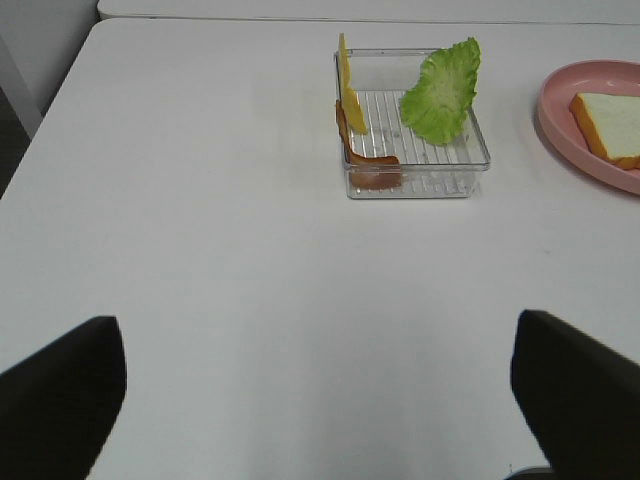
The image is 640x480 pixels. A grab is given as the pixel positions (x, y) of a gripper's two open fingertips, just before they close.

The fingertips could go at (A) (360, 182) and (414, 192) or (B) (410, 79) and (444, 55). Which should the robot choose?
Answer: B

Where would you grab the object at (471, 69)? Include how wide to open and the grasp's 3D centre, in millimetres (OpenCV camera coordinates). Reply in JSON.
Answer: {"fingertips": [[440, 150], [496, 155]], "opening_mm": 55, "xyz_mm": [150, -65, 494]}

